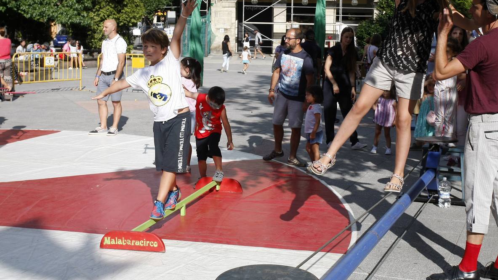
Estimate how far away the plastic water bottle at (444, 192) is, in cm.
595.7
